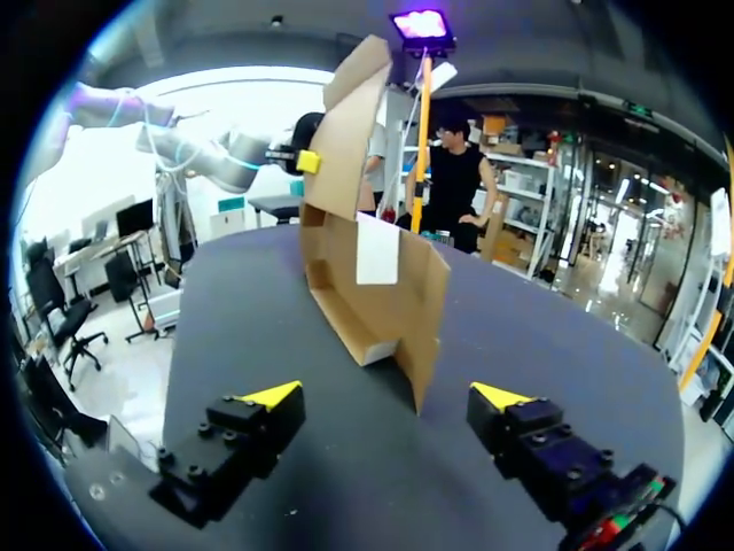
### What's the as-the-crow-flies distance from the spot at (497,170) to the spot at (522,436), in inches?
123.4 in

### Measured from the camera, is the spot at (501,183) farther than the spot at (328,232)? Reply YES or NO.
YES

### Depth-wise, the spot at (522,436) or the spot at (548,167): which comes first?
the spot at (522,436)

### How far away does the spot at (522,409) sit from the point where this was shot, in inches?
3.0 in

